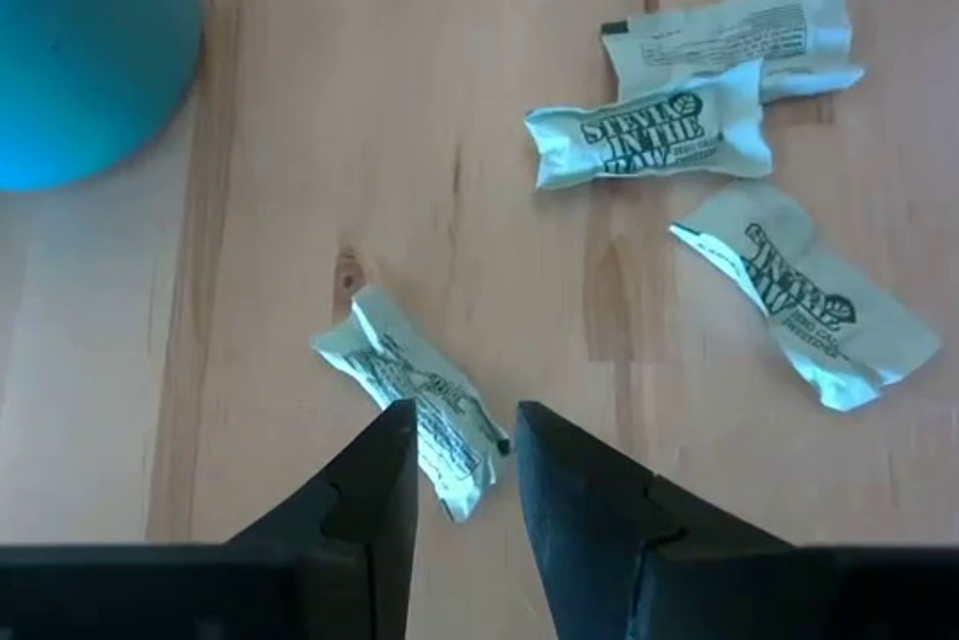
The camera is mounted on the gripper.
**Question:** Picture this frame reflected across its vertical center line. On which side of the teal cup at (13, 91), left or right, does the crinkled packet at (855, 340) land?
1: left 2: right
**Answer:** 1: left

**Question:** If I want a cropped picture showing the teal cup without the crinkled packet at (855, 340), should I cut from the left or right side?
1: left 2: right
**Answer:** 2: right

